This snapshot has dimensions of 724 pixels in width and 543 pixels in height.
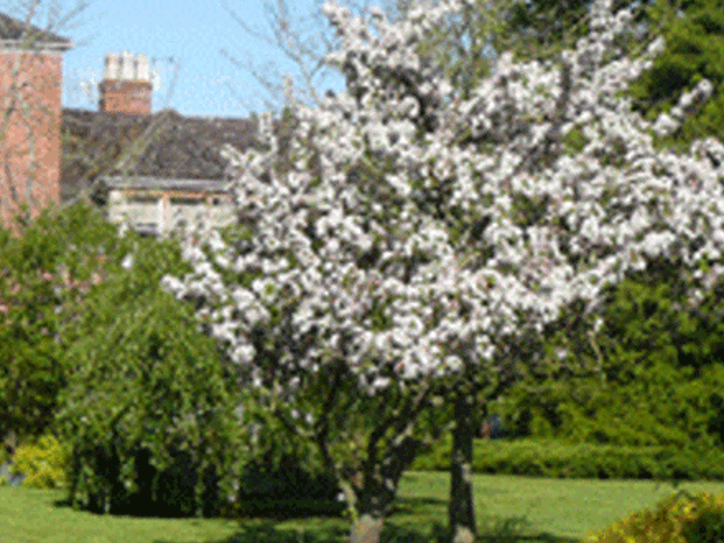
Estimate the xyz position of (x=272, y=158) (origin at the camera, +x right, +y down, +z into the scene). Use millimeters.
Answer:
(-826, -1041, 17693)

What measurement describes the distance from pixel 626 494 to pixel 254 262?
1436cm

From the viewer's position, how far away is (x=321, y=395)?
60.9ft

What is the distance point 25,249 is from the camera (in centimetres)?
3039

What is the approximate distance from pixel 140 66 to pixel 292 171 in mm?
39903

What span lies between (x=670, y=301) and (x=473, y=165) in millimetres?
2734

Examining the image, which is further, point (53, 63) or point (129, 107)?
point (129, 107)

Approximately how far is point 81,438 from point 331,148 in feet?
33.4

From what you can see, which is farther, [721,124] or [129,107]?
[129,107]

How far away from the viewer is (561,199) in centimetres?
1718

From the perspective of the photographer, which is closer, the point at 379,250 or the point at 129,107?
the point at 379,250

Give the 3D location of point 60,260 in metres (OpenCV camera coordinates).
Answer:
(-4.80, -0.17, 30.63)

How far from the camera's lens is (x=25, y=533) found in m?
22.8

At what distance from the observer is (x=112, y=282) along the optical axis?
27.5 meters

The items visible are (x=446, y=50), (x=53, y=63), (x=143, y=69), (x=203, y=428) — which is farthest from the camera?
(x=143, y=69)

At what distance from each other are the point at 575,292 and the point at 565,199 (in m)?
1.06

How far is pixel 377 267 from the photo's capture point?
16926 millimetres

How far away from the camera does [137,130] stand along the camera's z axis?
5116 cm

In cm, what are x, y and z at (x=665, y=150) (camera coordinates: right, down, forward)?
(299, -119, 1876)

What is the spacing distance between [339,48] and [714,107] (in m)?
16.7

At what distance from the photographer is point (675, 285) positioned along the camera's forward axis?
1837 cm

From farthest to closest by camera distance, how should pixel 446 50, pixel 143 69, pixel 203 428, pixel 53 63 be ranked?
1. pixel 143 69
2. pixel 53 63
3. pixel 446 50
4. pixel 203 428

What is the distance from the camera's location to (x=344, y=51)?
17739mm
